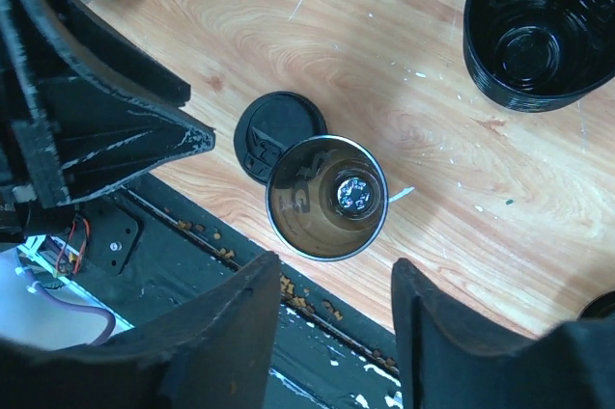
[INFO] the cup at x=328, y=200 lateral offset (cm): left by 1.6
[INFO] the lid at x=282, y=120 sideways correction (cm): left by 5.8
[INFO] camera range to the lid at x=282, y=120 (cm): 37.8
[INFO] the cup at x=328, y=200 depth estimate (cm): 38.7
